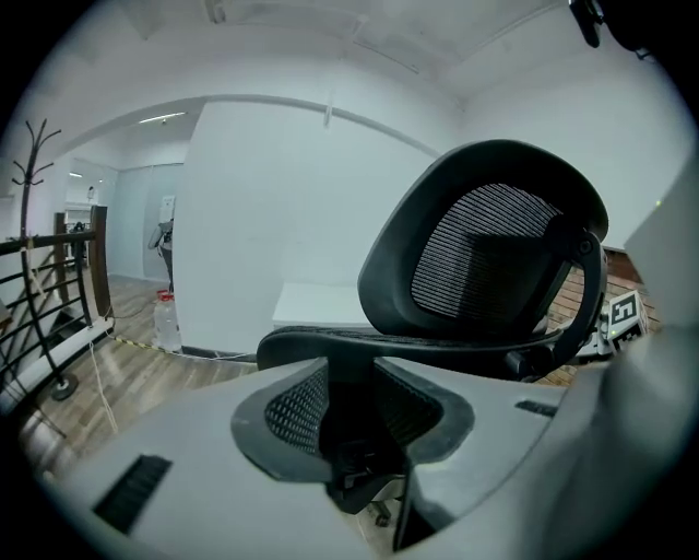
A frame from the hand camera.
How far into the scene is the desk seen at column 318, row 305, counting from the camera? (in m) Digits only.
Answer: 0.849
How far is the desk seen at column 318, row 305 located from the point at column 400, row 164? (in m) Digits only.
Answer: 1.325
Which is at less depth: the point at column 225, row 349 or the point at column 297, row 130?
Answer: point at column 297, row 130
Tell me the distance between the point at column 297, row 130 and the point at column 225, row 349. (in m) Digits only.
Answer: 1.834
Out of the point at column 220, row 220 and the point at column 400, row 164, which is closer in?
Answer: point at column 220, row 220
